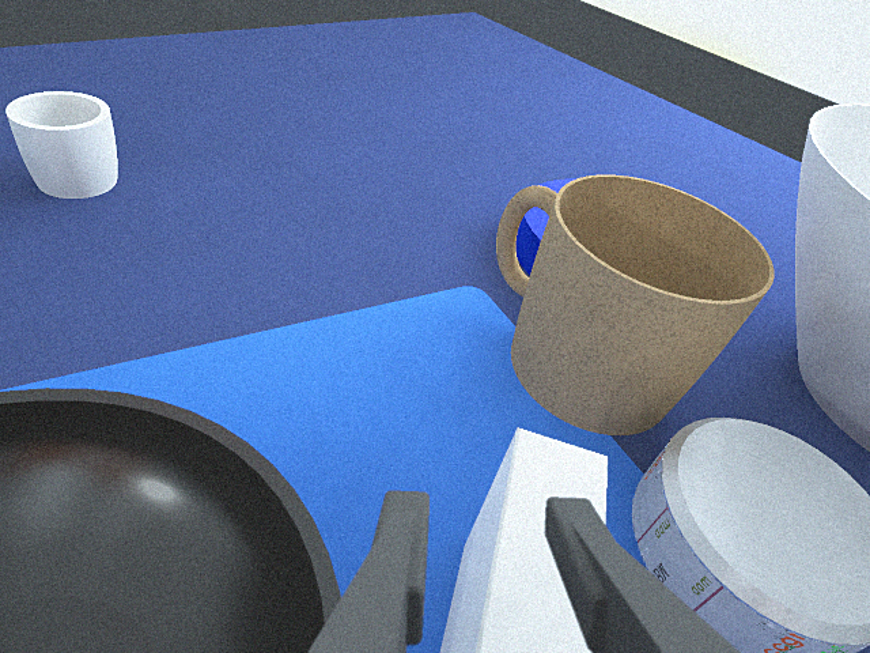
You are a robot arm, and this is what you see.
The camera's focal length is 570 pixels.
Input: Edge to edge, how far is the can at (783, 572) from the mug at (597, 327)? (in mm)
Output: 15
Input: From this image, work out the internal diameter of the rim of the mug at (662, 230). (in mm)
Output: 86
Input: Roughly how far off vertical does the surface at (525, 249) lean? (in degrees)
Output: 0
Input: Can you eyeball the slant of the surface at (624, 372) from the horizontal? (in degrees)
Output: 87
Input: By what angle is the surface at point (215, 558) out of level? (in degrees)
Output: 39
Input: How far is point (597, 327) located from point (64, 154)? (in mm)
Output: 275
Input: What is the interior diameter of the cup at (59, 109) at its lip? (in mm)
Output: 38
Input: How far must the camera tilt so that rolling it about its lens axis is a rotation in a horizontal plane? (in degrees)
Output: 48
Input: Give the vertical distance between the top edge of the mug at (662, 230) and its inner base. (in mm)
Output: 75
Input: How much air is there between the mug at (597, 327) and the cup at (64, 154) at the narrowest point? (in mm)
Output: 212
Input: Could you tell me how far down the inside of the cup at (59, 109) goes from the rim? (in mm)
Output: 39
